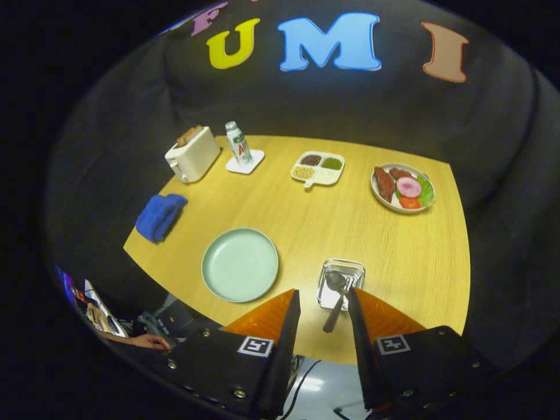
Where along the depth axis is the pale green plate at (240, 263), counting from the camera? Use mm. Answer: 439
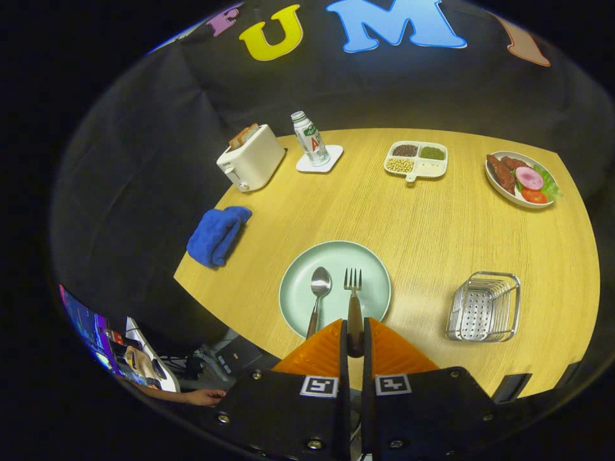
Where along the depth axis is pixel (286, 257), counting from the camera? Use mm. Answer: 446
